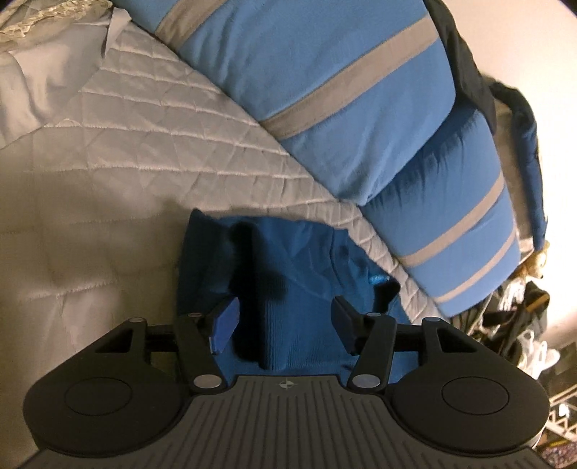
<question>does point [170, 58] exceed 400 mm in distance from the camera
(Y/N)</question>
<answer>N</answer>
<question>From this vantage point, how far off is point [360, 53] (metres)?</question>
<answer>0.258 m</answer>
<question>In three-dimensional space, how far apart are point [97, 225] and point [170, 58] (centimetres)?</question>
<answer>23.1 cm</answer>
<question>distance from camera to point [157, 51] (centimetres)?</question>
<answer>22.9 cm</answer>
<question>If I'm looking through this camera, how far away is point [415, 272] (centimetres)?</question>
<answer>54.9 cm</answer>
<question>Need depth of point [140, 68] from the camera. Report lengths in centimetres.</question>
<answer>20.9 cm</answer>
